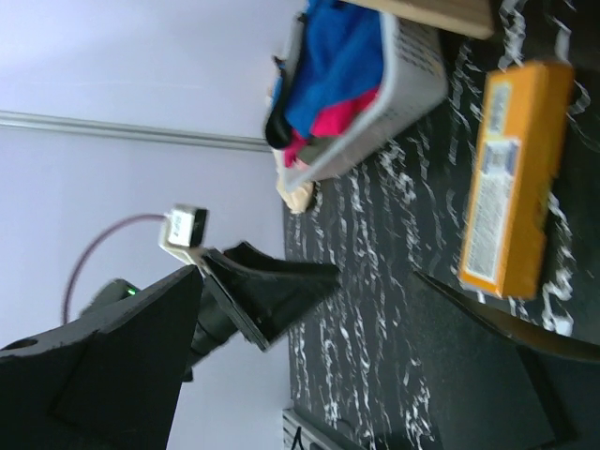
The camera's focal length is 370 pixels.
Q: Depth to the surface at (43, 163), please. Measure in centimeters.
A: 86.5 centimeters.
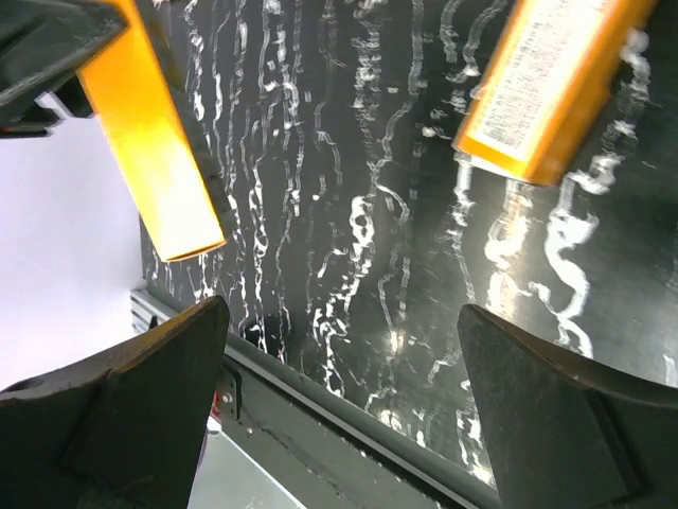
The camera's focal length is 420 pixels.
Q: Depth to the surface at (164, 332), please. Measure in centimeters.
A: 11.1 centimeters.
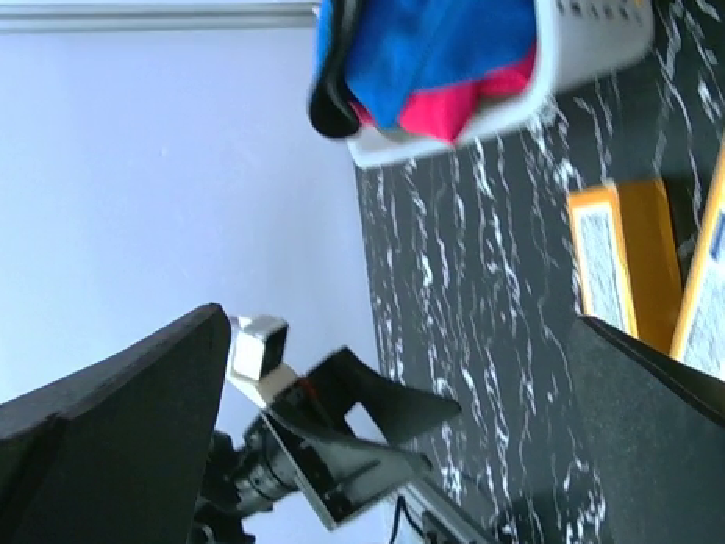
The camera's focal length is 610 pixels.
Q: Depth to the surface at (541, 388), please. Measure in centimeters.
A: 53.3 centimeters.
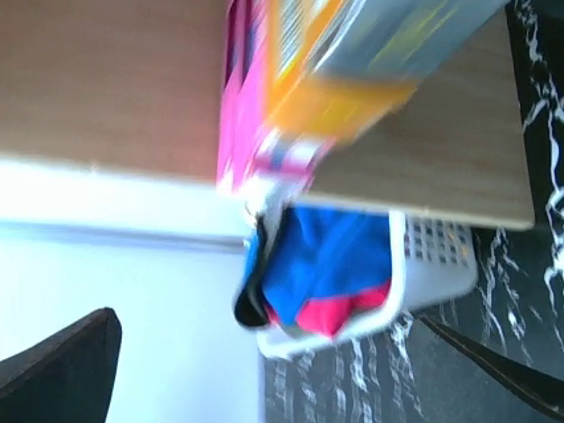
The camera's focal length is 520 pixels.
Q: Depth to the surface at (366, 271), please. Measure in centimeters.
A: 41.6 centimeters.
